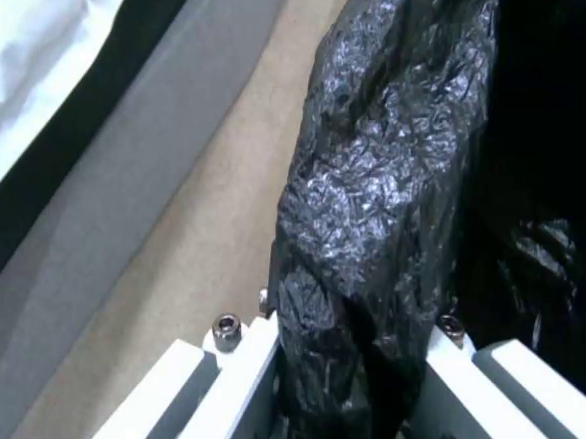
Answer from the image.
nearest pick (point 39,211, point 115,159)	point 39,211
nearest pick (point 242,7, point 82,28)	point 82,28
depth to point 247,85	72.6 cm
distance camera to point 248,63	71.7 cm
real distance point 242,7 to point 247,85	11.7 cm
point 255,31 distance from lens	72.2 cm
